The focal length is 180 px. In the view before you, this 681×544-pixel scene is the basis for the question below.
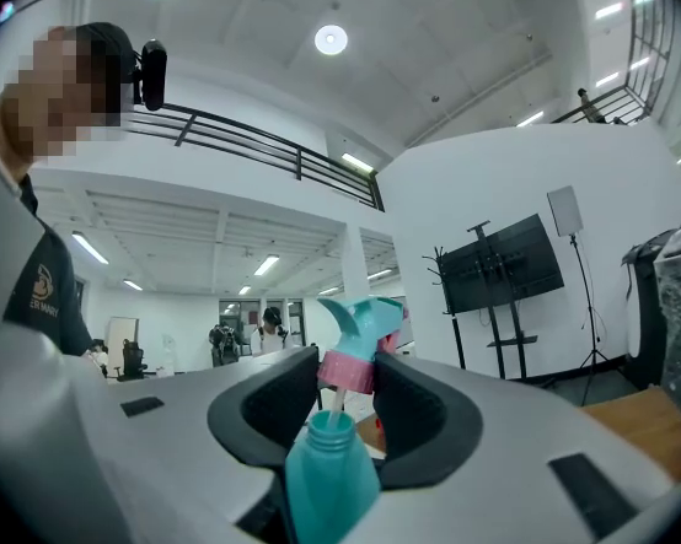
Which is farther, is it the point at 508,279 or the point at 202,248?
the point at 202,248

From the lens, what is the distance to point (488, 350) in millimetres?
1494

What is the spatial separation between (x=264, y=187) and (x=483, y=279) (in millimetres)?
2399

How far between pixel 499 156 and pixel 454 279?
61.53 inches

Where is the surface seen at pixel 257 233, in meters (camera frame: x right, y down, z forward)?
(-1.222, -0.547, 2.577)

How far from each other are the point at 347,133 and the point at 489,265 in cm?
395.5

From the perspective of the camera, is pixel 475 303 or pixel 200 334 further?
pixel 200 334

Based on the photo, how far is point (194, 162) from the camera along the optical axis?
54.87 inches

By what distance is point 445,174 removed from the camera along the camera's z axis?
6.653 feet

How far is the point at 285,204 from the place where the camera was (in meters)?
1.929

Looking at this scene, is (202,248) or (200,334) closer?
(202,248)

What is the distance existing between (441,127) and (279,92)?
3.936 m

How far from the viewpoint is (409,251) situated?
2448 millimetres

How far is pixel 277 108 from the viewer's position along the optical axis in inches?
105.50

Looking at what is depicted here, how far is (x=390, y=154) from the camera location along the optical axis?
408.6 cm

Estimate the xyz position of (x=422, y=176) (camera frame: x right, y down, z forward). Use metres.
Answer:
(1.161, -1.361, 2.302)

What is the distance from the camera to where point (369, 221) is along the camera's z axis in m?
2.691

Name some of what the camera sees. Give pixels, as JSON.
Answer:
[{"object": "bottle", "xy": [328, 483]}, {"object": "pale emblem", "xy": [41, 281]}, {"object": "tube", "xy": [338, 399]}]
